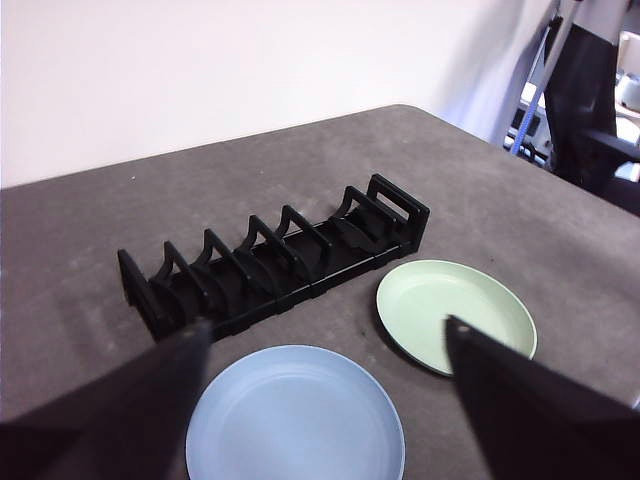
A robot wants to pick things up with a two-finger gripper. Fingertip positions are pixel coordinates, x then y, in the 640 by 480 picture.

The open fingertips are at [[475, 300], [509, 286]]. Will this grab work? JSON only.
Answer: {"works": true}

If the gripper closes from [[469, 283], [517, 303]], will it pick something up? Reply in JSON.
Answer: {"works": false, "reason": "slips"}

